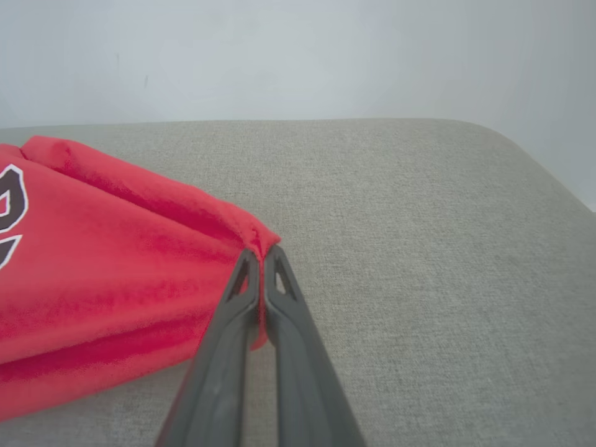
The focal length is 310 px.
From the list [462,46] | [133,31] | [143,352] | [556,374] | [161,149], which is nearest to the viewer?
[143,352]

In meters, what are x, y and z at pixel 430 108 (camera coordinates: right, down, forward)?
(0.217, -0.187, 0.524)

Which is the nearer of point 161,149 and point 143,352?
point 143,352

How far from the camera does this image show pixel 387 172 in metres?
0.275

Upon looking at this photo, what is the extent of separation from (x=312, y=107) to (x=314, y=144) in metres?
0.230

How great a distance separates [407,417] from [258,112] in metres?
0.476

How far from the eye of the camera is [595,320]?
0.177 metres

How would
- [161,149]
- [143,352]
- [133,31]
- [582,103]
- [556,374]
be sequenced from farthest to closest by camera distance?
1. [582,103]
2. [133,31]
3. [161,149]
4. [556,374]
5. [143,352]

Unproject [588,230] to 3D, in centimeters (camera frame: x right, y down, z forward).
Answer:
(22.6, 0.6, 24.2)

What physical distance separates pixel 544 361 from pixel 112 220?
9.53 inches

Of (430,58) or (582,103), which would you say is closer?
(430,58)

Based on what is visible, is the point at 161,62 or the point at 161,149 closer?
the point at 161,149

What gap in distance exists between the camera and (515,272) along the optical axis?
0.654 feet

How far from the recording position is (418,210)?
0.236 metres

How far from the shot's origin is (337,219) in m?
0.221

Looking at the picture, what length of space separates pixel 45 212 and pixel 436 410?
0.228 meters

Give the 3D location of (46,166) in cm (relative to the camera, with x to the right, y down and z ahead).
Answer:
(-17.3, -4.0, 19.4)

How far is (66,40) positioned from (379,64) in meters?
0.461

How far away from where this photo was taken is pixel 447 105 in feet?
1.713

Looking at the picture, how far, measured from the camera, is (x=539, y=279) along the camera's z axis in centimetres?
19.7

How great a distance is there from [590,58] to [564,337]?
53.5 centimetres

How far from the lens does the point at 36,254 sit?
0.140m

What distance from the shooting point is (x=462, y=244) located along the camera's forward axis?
0.701 feet
